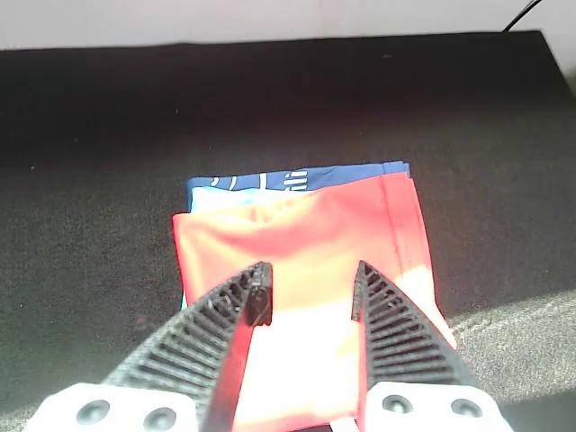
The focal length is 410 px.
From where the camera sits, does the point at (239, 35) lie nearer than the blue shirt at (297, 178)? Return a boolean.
False
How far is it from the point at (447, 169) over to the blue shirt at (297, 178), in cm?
The estimated distance from the blue shirt at (297, 178) to the point at (447, 169) is 14.8 centimetres.
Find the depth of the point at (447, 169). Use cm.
Relative to the camera, the point at (447, 169) sits at a depth of 37.8 centimetres.
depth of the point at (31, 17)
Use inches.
In this image, the depth of the point at (31, 17) is roughly 13.7 inches.
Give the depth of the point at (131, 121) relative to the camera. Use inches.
The point at (131, 121) sits 14.0 inches from the camera.
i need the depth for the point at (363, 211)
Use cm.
The range from the camera to the point at (363, 211) is 31.9 centimetres.
